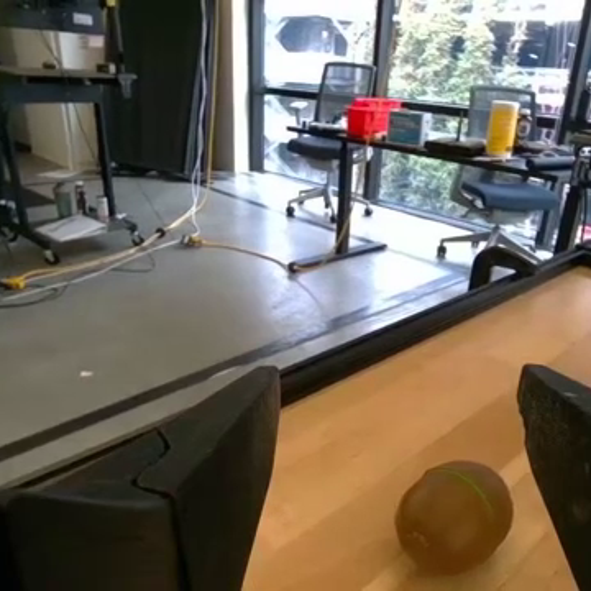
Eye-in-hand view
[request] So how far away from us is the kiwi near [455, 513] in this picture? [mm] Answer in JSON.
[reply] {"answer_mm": 261}
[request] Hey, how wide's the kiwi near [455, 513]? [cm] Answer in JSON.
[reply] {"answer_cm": 6.3}
